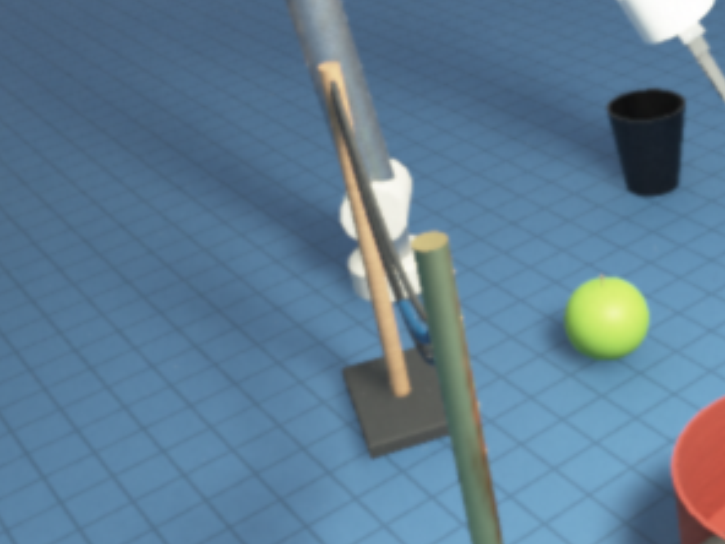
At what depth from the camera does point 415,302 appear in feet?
2.39

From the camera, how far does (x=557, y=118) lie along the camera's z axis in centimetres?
146.1

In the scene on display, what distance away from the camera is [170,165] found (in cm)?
154.4

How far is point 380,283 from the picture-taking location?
958 mm

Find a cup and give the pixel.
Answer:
(650,140)

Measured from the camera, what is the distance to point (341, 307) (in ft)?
3.87

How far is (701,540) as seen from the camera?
711 mm
